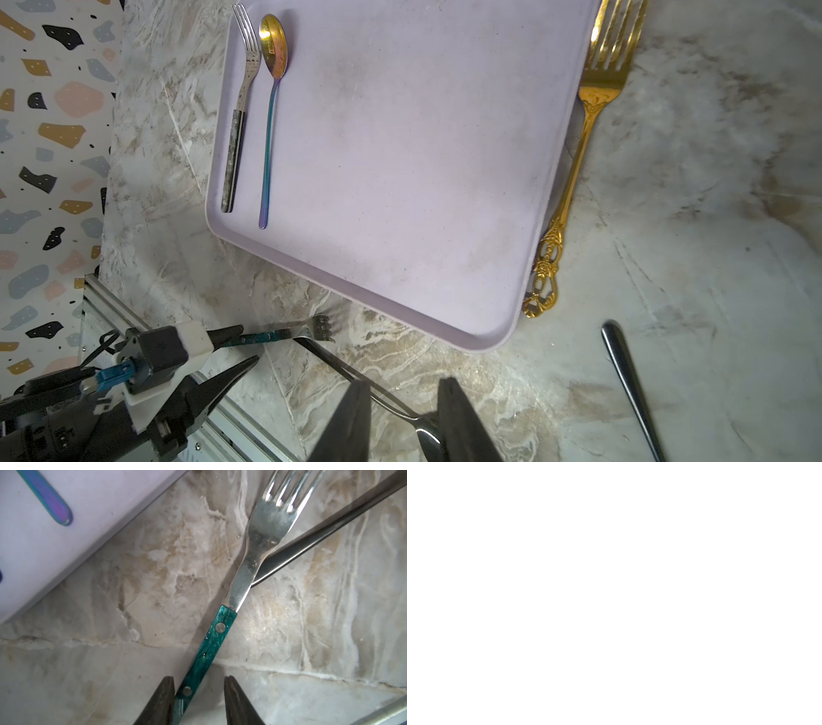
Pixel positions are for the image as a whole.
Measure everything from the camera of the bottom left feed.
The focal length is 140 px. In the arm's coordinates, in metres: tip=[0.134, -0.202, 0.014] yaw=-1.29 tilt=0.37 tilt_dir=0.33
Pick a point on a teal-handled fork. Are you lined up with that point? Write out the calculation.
Teal-handled fork: pixel (222, 624)
Spot straight below the gripper: (201, 681)
Gap right in the picture ≈ 0.013 m
Gap up in the picture ≈ 0.036 m
Picture right, in the arm's axes = (cos(yaw), sin(yaw)) = (cos(-1.29), sin(-1.29)) = (0.277, -0.961)
Picture up, in the arm's axes = (-sin(yaw), cos(yaw)) = (0.961, 0.277)
Move = gap right · picture right + gap up · picture up = 0.013 · (0.277, -0.961) + 0.036 · (0.961, 0.277) = (0.038, -0.003) m
Target = tip + move = (0.134, -0.202) + (0.038, -0.003) = (0.172, -0.205) m
Length of the move = √(0.038² + (-0.003)²) = 0.038 m
Lined up (within 0.02 m)? 0.038 ≥ 0.02, so no
